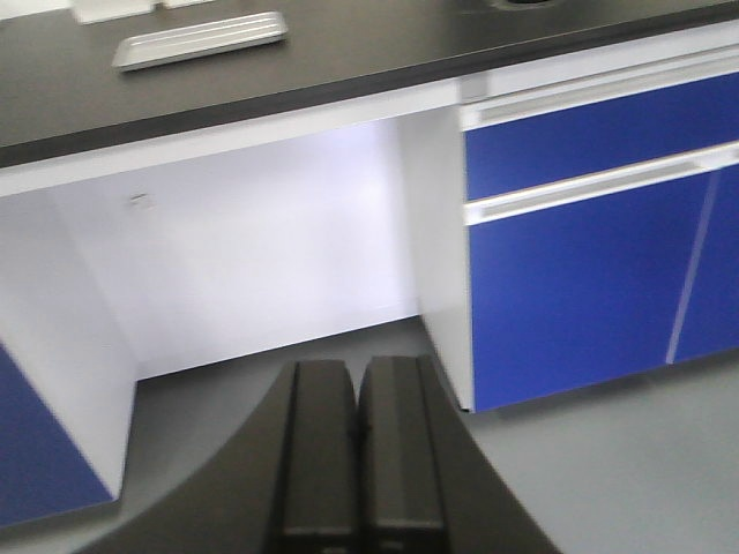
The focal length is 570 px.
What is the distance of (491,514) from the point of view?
0.235 ft

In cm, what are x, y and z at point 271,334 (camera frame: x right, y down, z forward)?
(-19.6, 18.4, 128.3)

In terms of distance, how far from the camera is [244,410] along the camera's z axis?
122.2 centimetres

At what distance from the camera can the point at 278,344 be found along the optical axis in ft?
4.29

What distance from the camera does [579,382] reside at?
1060 millimetres

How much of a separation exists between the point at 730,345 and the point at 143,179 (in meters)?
1.15

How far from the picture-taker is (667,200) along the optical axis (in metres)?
0.83

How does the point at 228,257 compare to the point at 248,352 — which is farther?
the point at 248,352

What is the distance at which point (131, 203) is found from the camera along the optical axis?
3.445 ft

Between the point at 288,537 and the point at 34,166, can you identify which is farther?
the point at 34,166

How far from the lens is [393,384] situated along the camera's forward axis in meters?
0.10

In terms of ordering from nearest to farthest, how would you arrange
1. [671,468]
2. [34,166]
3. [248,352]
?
[34,166]
[671,468]
[248,352]

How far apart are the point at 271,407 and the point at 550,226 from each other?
790 mm

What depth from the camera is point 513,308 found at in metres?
0.91

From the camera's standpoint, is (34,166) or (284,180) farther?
(284,180)

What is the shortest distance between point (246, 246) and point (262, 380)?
329 millimetres

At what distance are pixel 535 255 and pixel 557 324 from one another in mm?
168

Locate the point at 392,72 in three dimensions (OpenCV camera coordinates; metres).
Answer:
(0.037, -0.203, 0.635)

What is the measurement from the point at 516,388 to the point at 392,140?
1.706ft

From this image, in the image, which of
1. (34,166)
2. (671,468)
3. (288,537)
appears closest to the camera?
(288,537)

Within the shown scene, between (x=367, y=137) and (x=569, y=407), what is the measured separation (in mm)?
655

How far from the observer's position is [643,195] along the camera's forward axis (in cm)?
82.6

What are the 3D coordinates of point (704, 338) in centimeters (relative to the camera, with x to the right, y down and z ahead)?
(63.9, 15.8, 105.3)
